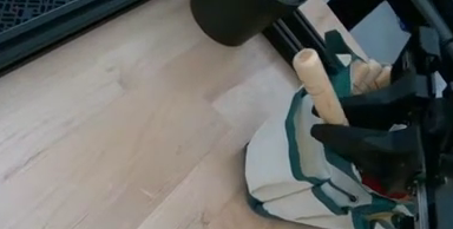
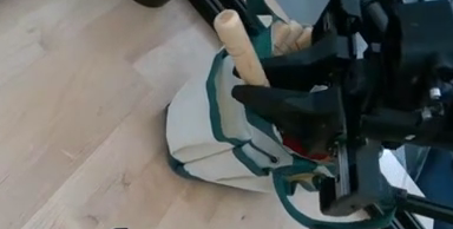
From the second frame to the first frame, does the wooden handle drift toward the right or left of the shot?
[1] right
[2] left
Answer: 1
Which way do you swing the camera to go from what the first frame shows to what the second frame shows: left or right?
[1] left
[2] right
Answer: 2
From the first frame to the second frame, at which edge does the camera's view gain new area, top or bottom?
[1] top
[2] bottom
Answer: 2
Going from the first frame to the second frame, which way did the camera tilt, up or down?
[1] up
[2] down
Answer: 2
